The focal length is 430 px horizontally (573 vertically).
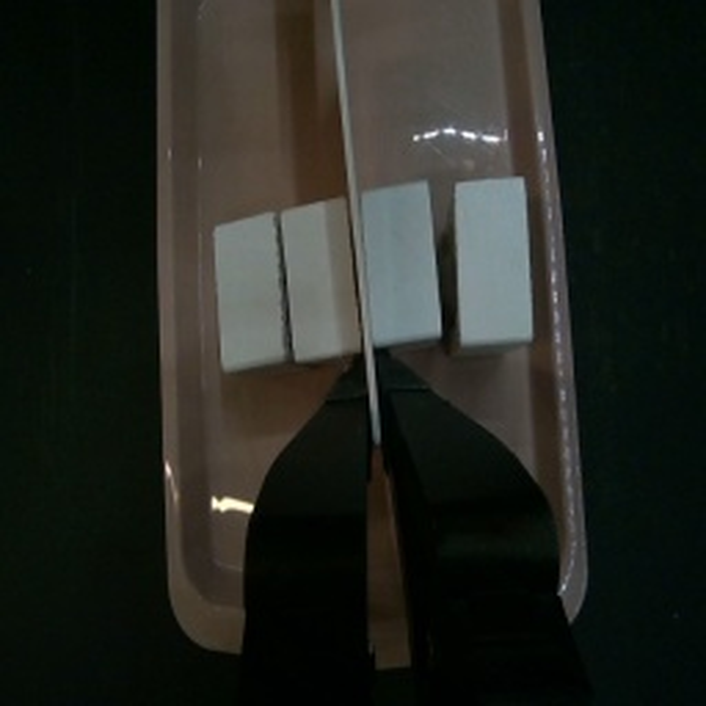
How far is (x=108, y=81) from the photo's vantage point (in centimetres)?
20.0

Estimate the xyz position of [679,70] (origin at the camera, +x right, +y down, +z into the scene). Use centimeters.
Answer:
(13.1, -8.5, 17.2)

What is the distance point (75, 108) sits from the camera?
20.1cm

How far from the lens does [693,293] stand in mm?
164

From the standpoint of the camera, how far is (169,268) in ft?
0.572

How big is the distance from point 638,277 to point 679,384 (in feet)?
0.111

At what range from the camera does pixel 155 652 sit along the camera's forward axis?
17.5cm

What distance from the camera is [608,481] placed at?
0.164 metres

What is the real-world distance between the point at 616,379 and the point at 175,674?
19.6cm

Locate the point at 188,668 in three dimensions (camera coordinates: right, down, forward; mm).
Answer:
(-66, 95, 173)

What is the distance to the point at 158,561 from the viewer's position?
0.587 feet

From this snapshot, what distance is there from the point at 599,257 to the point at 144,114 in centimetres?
20.2

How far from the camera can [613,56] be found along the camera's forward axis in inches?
6.92

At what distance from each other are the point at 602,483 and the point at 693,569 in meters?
0.037

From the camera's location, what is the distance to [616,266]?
16.9cm

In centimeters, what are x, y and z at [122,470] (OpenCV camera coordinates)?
(-9.8, 3.7, 18.4)

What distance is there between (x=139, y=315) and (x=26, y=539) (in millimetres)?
87
